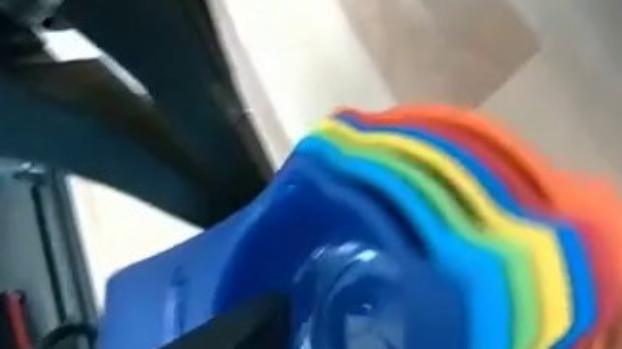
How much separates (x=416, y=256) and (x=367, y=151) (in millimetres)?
22

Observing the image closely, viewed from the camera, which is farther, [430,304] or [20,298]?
[20,298]

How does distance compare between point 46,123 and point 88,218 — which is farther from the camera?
point 88,218

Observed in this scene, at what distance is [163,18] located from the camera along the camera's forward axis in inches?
5.14

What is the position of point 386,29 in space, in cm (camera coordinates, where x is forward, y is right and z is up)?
(19.8, 2.4, 4.6)

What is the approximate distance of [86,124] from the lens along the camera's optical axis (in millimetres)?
135

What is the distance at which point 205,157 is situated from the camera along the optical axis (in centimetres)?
14.4

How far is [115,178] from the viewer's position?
0.467 ft

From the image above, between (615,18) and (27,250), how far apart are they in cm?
224.8

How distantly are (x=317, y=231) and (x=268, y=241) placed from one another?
0.033ft

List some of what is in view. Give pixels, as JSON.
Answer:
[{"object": "orange cup", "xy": [603, 264]}]

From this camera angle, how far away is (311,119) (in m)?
0.216

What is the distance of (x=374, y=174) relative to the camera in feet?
0.340

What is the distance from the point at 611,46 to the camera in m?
0.143

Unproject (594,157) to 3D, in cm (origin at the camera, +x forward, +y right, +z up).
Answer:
(14.2, 6.8, 0.4)

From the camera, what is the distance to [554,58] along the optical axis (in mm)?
154

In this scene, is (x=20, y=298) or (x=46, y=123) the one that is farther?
(x=20, y=298)
